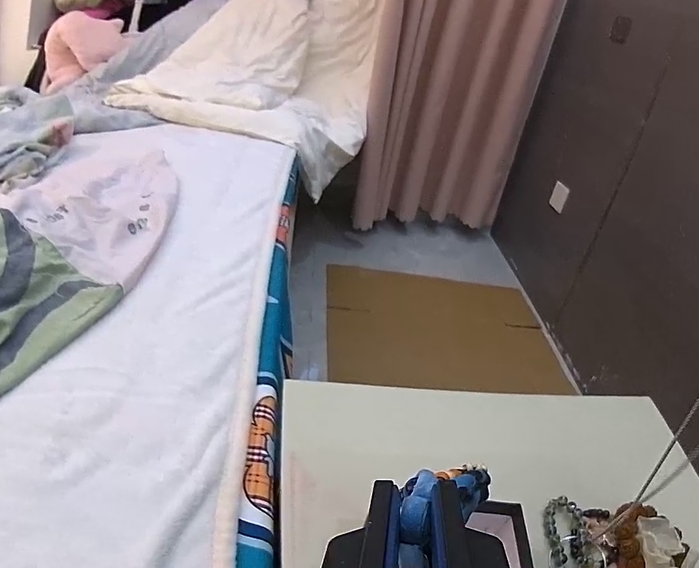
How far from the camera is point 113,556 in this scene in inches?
10.16

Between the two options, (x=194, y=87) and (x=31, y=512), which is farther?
(x=194, y=87)

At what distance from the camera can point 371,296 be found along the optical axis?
1438mm

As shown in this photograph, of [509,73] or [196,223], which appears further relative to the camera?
[509,73]

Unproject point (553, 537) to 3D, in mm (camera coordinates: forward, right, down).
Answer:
(321, 166, 205)

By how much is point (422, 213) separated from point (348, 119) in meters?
0.66

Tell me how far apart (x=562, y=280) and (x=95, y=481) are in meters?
1.38

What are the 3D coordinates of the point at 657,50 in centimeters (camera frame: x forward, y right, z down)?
(98.3, 79.0, -68.9)

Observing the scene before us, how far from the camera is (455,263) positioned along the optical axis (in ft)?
5.63

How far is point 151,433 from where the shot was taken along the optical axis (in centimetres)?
35.8

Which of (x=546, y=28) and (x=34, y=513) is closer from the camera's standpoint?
(x=34, y=513)

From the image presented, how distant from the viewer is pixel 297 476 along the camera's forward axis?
0.35 m

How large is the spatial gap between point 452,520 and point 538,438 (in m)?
0.38

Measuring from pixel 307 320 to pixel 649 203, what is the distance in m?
0.95

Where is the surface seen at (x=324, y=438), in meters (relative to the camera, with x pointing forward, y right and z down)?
(0.389, -0.023, 0.130)

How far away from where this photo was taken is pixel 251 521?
31.3cm

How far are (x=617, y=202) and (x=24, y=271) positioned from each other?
1310 mm

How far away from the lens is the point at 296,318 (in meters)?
1.29

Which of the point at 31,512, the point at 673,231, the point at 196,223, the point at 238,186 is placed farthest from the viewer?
the point at 673,231

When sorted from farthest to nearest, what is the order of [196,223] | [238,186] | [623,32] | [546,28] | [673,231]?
[546,28]
[623,32]
[673,231]
[238,186]
[196,223]

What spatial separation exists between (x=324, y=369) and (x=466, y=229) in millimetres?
1121

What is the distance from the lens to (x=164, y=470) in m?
0.33

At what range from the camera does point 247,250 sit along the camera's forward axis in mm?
647
